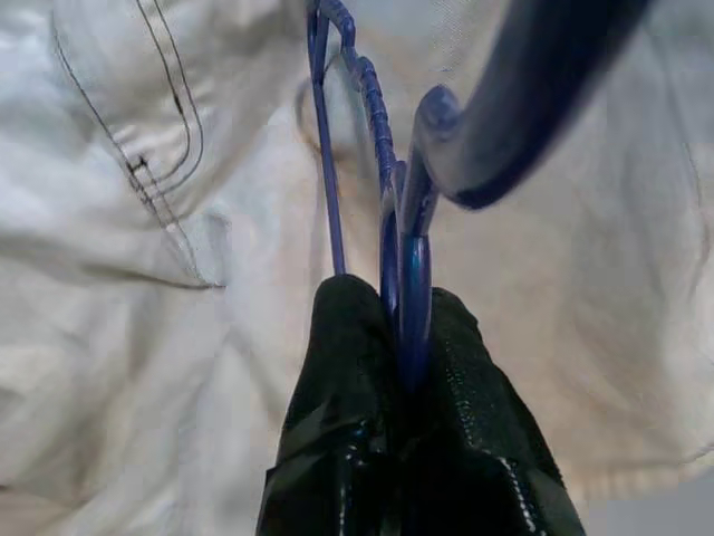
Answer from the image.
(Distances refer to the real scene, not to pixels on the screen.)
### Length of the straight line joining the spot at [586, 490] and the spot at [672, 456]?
4.8 centimeters

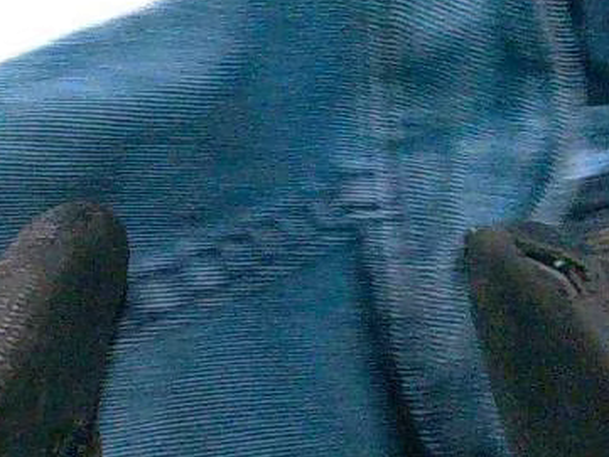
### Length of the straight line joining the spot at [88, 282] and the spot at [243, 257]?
3.2 centimeters

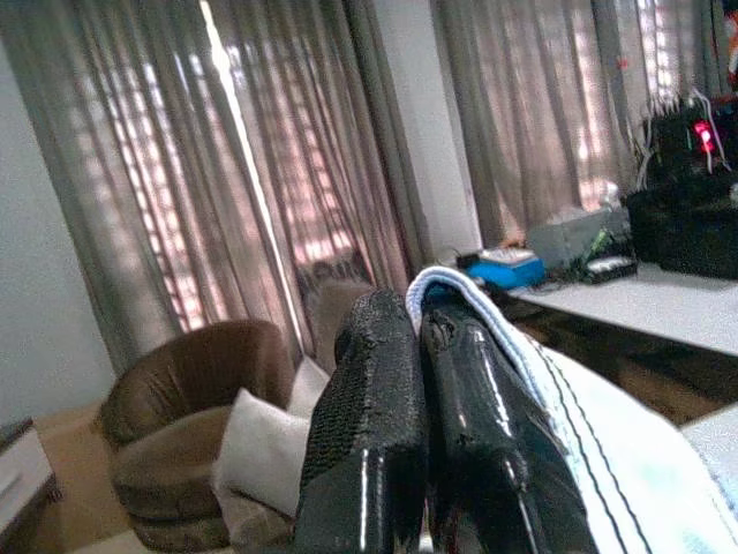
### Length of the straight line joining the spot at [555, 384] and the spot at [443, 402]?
3.4 centimeters

